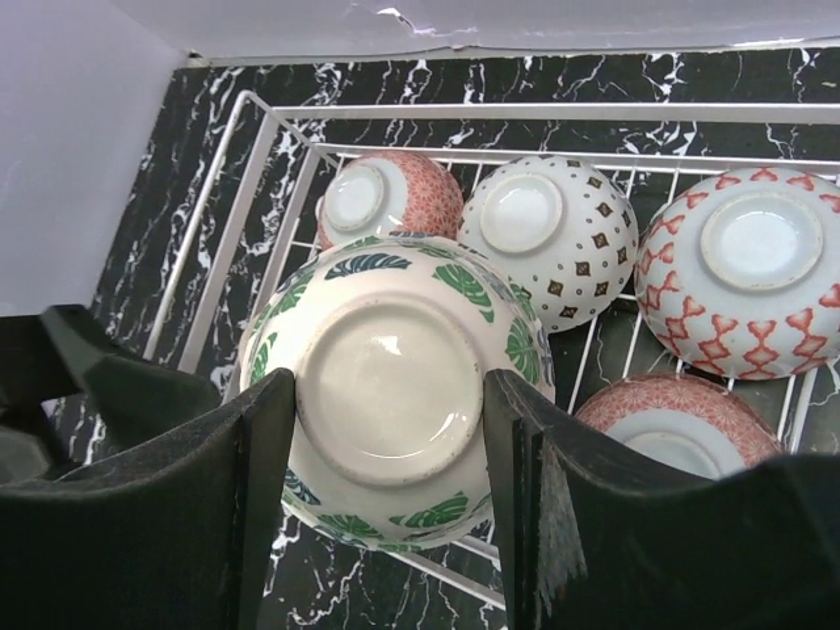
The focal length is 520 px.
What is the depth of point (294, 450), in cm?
15.3
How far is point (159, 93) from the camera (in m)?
0.662
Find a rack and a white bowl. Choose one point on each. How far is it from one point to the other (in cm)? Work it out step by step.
Rack: at (628, 169), depth ≈ 32.7 cm
White bowl: at (546, 217), depth ≈ 28.3 cm
Gap across the image ≈ 7.4 cm
Depth gap = 32.7 - 28.3 = 4.4 cm
Total distance = sqrt(gap across the image^2 + depth gap^2) = sqrt(7.4^2 + 4.4^2) = 8.6 cm
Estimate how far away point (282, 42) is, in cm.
56.4
